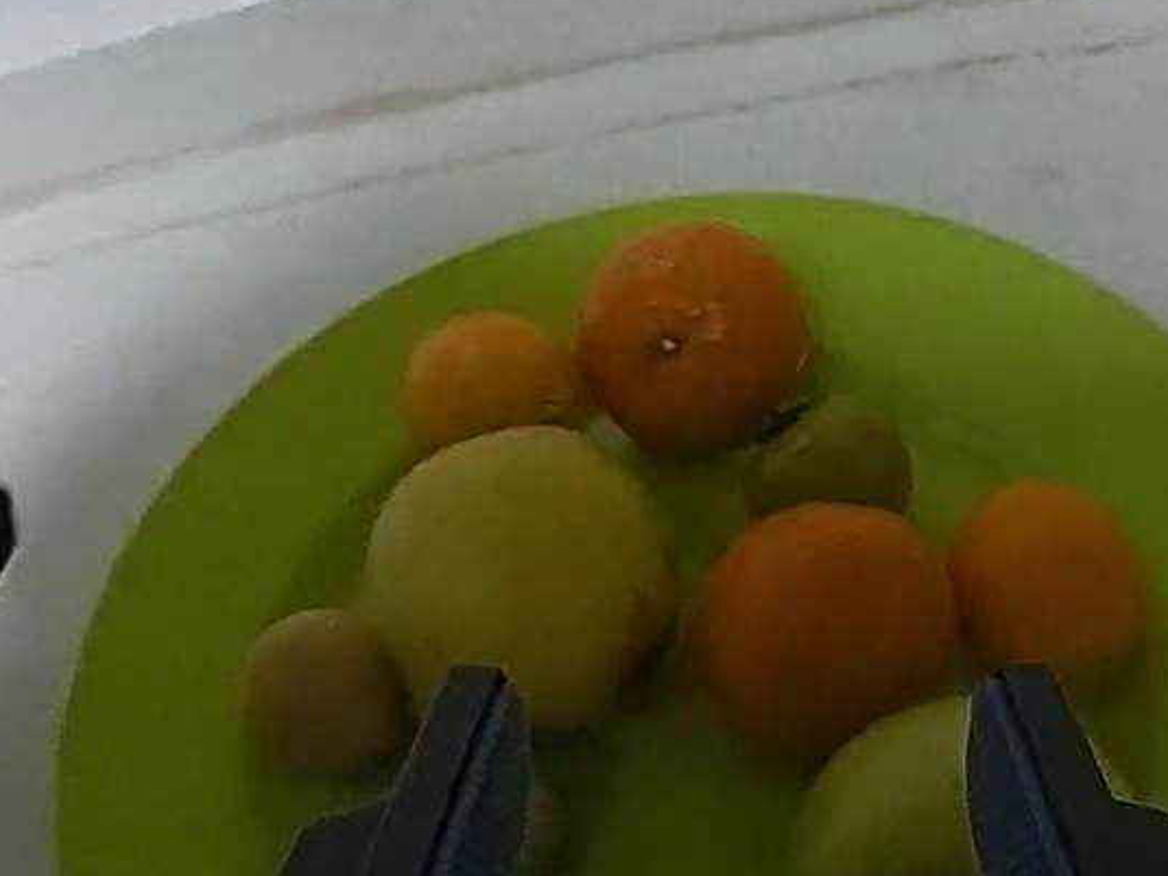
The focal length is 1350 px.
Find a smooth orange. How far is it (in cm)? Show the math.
Position in the image: (830, 612)
Endpoints: (710, 682), (937, 556)
Size in the image = √((937 - 710)² + (682 - 556)²) = 260 px
Physical size ≈ 3.9 cm
Depth = focal length × physical size / size in the image = 1350 × 3.9 / 260 = 20.2 cm
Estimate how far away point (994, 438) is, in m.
0.25
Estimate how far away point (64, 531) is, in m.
0.27
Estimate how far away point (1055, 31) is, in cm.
35.1
